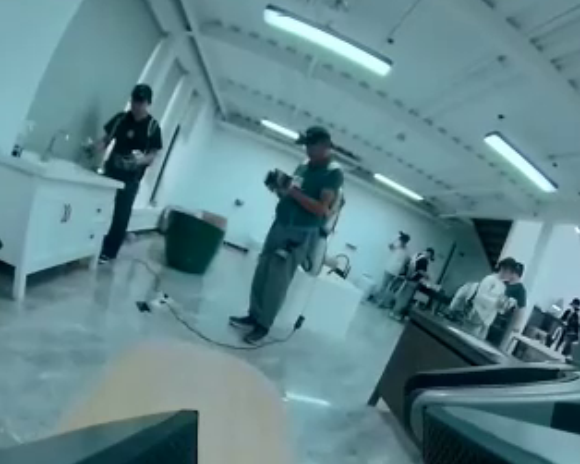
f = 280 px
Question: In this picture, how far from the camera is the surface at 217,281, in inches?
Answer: 129.5 in

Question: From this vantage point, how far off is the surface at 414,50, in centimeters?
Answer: 235.6 cm

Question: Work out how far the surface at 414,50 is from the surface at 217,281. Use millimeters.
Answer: 3268 mm

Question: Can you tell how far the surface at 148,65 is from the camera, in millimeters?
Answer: 3011 mm

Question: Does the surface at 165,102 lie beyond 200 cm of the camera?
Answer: Yes

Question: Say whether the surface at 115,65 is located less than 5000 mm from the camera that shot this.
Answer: Yes

